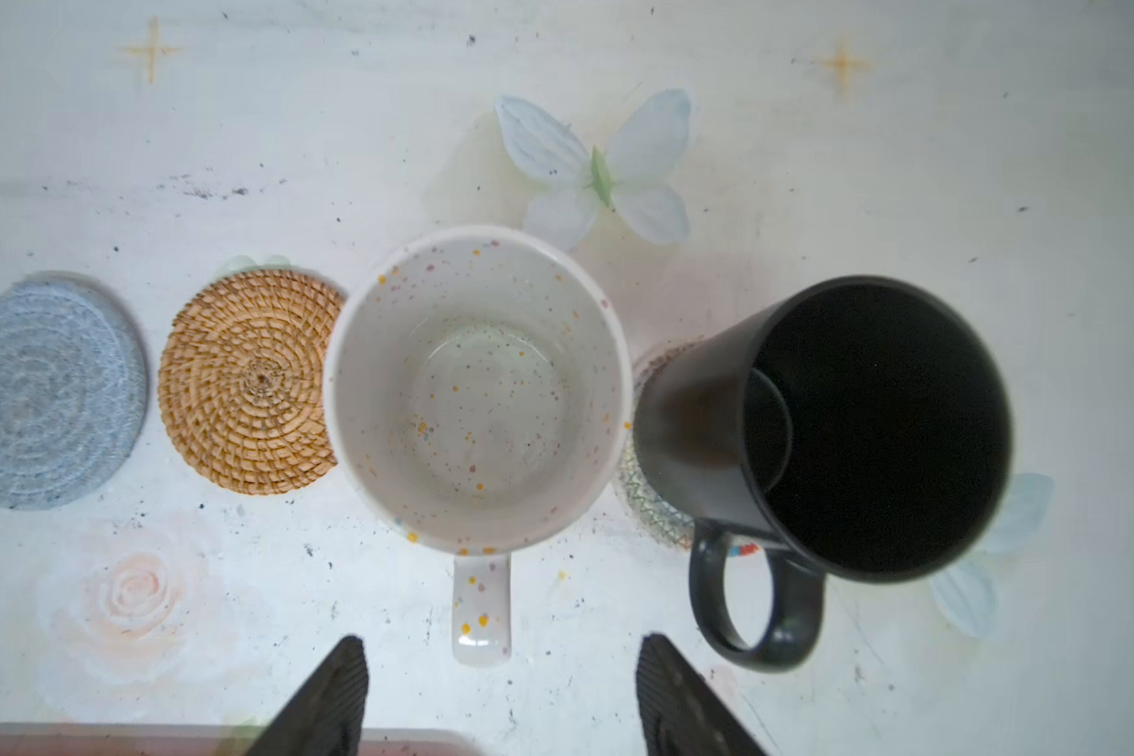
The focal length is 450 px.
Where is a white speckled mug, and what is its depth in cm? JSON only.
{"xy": [477, 364], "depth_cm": 21.6}
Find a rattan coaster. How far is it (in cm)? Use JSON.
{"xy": [242, 361], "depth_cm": 22.5}
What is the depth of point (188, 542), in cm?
22.4
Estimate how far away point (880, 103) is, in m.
0.243
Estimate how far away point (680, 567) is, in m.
0.225
